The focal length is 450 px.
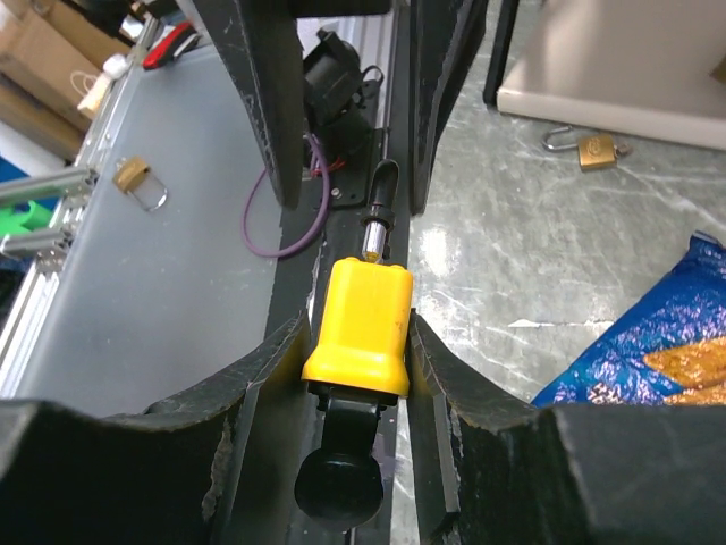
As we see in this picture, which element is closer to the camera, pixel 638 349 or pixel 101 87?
pixel 638 349

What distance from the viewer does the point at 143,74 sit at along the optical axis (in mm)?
839

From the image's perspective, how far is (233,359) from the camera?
0.497m

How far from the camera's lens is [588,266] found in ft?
1.351

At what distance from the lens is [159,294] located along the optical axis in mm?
578

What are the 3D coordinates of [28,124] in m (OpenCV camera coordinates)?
(-1.509, -0.641, 1.944)

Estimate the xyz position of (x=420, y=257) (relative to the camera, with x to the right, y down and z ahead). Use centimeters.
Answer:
(5.2, -1.4, 47.6)

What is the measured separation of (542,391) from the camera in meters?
0.361

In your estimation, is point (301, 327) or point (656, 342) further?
point (656, 342)

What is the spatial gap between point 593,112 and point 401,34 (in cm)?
31.3

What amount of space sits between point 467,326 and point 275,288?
225 millimetres

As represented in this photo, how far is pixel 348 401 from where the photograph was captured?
10.9 cm

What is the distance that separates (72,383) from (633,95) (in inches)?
28.71

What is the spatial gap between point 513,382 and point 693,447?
38.4 centimetres

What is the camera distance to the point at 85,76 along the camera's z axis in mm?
2017

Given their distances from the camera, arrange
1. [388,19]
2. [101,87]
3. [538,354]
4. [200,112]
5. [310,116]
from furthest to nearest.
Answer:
[101,87], [200,112], [388,19], [310,116], [538,354]

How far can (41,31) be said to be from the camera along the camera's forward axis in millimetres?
1836

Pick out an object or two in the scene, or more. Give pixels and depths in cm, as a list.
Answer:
- yellow padlock (362, 313): 11.6 cm
- brass padlock (592, 148): 44.9 cm
